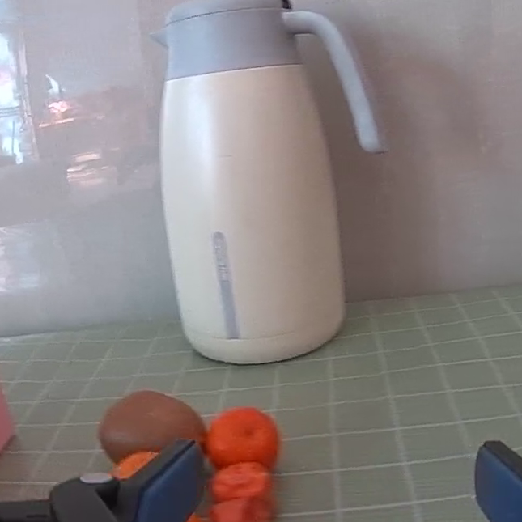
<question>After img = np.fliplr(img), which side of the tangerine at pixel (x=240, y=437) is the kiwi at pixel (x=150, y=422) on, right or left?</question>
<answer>right</answer>
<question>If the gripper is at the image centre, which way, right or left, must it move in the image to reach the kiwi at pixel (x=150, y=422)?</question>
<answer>left</answer>
